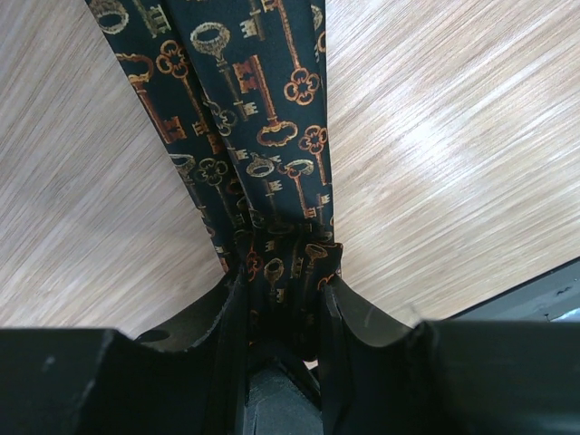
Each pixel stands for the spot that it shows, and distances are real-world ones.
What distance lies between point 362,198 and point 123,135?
3.84 inches

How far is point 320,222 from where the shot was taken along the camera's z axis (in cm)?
12.9

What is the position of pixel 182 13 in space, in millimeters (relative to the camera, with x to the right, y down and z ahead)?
(-25, -48, 81)

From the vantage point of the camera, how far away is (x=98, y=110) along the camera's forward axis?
0.334 ft

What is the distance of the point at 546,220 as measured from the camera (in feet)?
0.68

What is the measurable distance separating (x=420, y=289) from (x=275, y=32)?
205mm

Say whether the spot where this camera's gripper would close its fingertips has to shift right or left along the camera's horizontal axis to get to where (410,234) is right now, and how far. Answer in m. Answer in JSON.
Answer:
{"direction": "right", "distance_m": 0.067}

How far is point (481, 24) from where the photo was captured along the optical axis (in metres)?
0.11

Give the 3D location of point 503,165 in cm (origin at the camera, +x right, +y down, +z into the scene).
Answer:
(9.6, -2.4, 15.9)

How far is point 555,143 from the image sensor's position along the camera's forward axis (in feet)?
0.51

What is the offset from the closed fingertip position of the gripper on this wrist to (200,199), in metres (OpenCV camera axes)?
(-0.028, -0.025, -0.026)

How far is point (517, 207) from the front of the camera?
18.9 centimetres

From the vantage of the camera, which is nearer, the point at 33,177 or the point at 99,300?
the point at 33,177

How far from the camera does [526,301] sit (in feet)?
0.97

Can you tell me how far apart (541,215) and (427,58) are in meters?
0.14

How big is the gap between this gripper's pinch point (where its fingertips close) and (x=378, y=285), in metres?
0.10

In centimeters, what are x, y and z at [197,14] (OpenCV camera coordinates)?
(-2.2, -4.8, 8.2)

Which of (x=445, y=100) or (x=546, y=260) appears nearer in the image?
(x=445, y=100)

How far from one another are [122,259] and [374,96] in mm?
124

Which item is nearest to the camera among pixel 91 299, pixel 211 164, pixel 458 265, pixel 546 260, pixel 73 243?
pixel 211 164

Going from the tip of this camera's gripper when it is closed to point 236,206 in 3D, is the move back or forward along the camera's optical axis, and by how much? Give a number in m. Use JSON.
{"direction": "back", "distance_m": 0.021}

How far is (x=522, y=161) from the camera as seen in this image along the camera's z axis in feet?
0.53

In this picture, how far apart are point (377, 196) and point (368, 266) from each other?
61 mm

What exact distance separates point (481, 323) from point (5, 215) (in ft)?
0.49

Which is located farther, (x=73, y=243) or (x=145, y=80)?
(x=73, y=243)

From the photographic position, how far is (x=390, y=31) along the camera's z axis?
0.335 feet

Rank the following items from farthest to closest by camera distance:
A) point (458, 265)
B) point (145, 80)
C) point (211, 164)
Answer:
point (458, 265)
point (211, 164)
point (145, 80)
